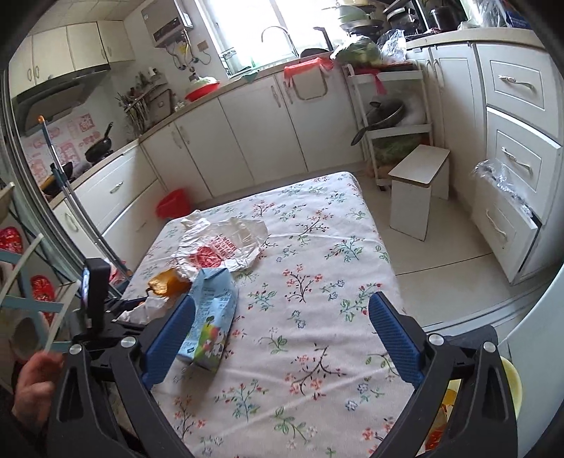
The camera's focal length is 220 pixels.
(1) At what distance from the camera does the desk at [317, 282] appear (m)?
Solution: 0.255 m.
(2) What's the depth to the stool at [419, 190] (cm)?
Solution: 63.4 cm.
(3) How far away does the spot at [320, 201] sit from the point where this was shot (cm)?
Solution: 38.5 cm.
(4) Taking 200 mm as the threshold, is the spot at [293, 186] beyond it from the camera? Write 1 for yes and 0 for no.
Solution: 1
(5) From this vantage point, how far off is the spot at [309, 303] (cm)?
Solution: 23.5 cm.
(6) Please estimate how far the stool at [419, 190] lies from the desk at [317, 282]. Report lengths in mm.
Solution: 617 mm.
